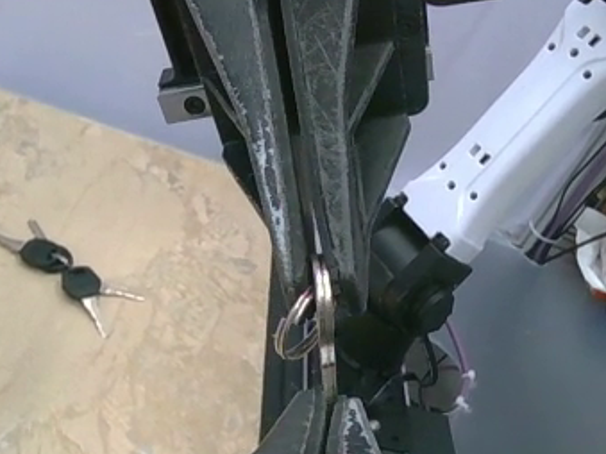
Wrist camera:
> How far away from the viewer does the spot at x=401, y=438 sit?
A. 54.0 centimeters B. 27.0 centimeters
A. 54.0 centimeters
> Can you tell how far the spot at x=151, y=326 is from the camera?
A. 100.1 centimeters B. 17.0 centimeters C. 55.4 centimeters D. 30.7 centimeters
C. 55.4 centimeters
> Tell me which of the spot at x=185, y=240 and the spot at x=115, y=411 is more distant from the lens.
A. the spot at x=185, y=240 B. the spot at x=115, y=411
A. the spot at x=185, y=240
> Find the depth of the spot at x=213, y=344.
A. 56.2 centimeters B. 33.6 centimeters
A. 56.2 centimeters
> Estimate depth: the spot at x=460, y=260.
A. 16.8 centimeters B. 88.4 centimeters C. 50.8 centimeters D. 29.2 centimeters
C. 50.8 centimeters
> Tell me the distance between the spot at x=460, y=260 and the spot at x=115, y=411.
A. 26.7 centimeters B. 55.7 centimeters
A. 26.7 centimeters
